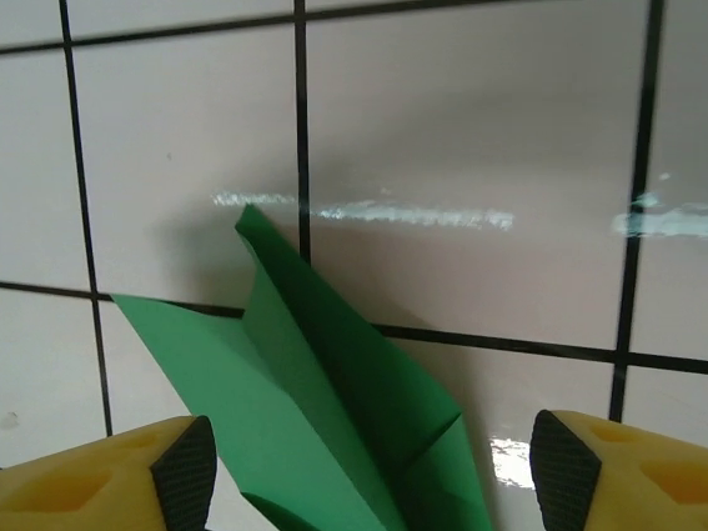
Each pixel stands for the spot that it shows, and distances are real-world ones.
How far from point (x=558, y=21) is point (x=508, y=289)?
7.5 cm
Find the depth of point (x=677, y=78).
12.2 cm
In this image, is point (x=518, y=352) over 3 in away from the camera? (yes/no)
yes
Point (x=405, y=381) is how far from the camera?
16.4 cm
